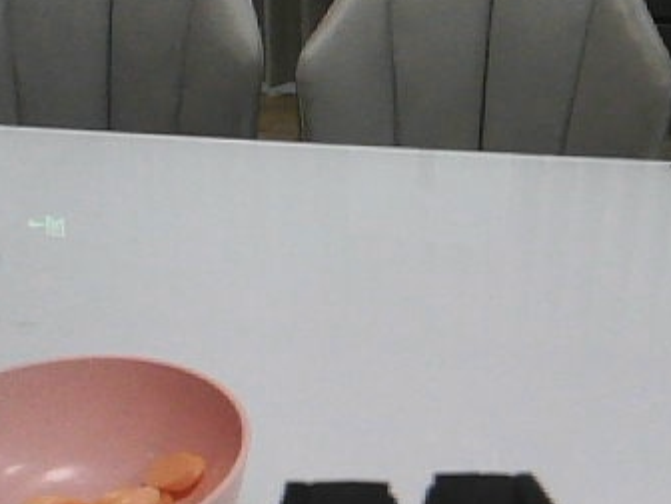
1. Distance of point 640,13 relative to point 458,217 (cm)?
Around 60 centimeters.
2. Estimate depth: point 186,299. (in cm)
About 61 centimeters.
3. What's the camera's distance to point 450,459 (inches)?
About 18 inches from the camera.
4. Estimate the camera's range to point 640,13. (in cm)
The camera is 121 centimeters from point 640,13.
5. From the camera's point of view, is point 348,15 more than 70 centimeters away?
Yes
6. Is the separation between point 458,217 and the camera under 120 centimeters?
Yes
